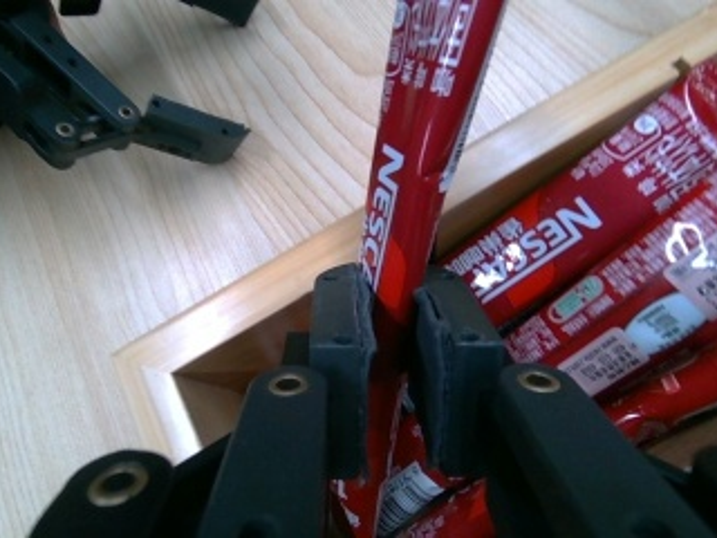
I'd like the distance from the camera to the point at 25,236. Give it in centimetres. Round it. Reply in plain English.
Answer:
The distance between the lens and the point at 25,236 is 22 centimetres.
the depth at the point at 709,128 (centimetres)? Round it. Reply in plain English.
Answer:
The z-distance from the camera to the point at 709,128 is 11 centimetres.
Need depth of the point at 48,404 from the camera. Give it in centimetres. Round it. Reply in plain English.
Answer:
From the viewpoint of this photo, the point at 48,404 is 19 centimetres away.
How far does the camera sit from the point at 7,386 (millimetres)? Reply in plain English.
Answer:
Along the camera's viewing axis, the point at 7,386 is 193 millimetres out.
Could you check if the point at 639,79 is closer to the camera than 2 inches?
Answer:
No.
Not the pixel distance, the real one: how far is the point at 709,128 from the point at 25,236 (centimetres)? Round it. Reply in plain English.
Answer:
A straight line from the point at 709,128 to the point at 25,236 would be 25 centimetres long.
